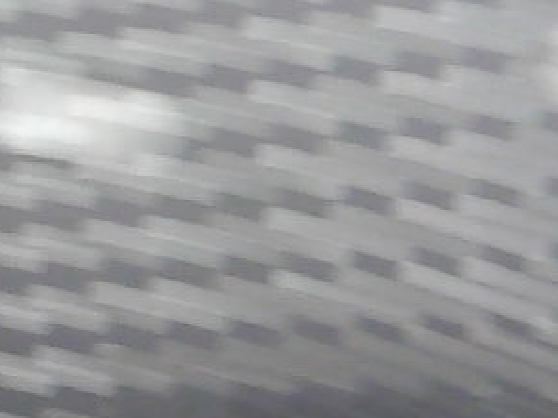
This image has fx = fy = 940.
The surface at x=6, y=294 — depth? It's about 24.9 cm away.
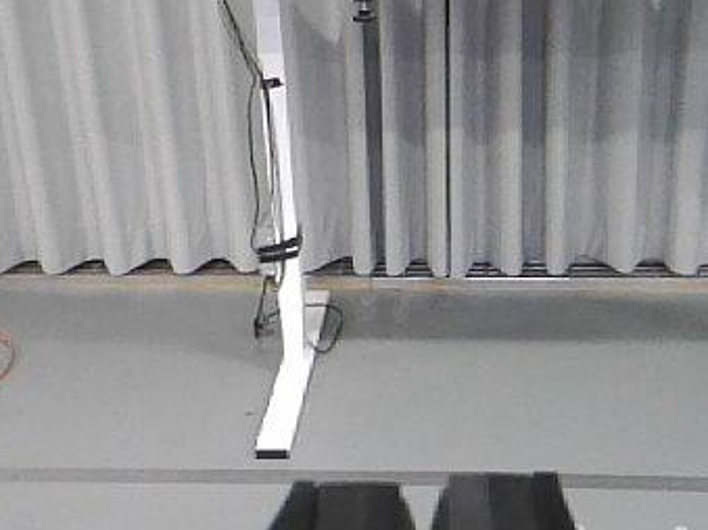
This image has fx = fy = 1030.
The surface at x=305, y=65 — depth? It's about 235.1 cm away.
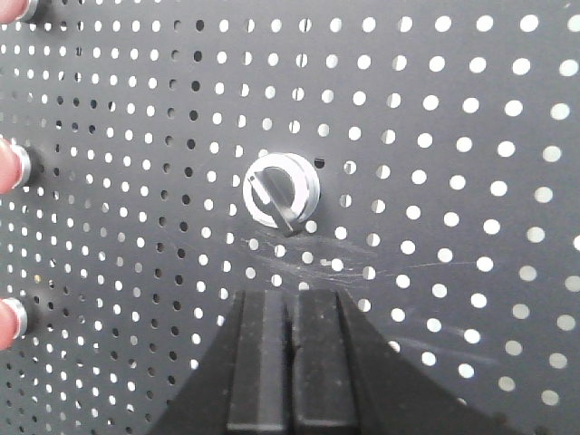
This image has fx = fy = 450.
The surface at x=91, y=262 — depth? It's about 30.3 cm away.
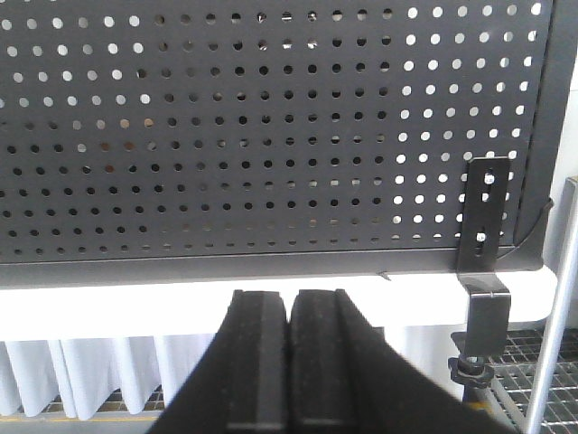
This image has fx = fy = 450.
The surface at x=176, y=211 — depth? It's about 33.5 cm away.
